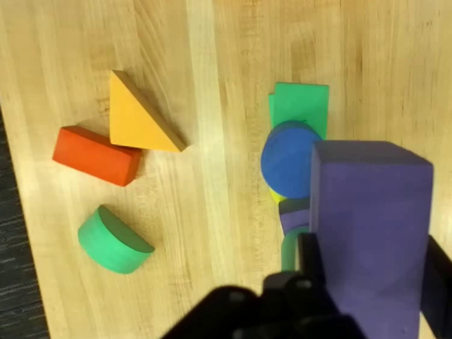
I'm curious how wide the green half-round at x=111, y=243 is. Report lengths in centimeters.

5.3 centimeters.

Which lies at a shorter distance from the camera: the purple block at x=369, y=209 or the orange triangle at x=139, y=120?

The purple block.

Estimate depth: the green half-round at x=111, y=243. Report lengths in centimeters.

47.7 centimeters.

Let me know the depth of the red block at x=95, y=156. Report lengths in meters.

0.452 meters.

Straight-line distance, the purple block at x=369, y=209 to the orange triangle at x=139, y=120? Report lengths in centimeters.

35.9 centimeters.

